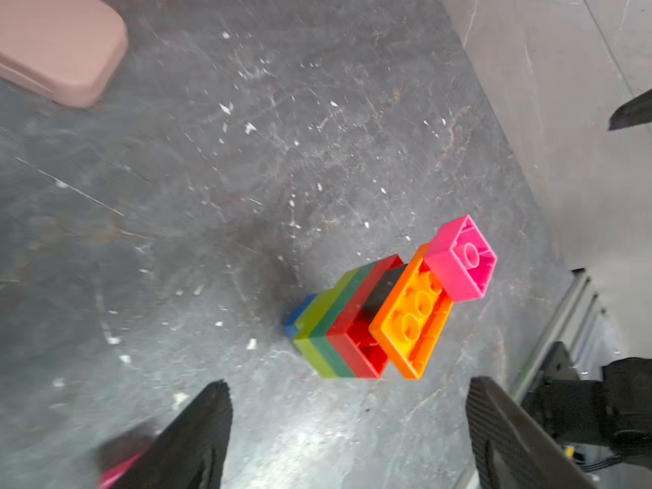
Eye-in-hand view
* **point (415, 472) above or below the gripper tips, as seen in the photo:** below
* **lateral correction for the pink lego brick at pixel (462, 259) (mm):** right 59
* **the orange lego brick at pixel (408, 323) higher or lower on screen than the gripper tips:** higher
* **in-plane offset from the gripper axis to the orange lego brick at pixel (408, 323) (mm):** right 29, down 37
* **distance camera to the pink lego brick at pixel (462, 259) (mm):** 180
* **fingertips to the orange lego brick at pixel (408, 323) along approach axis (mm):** 67
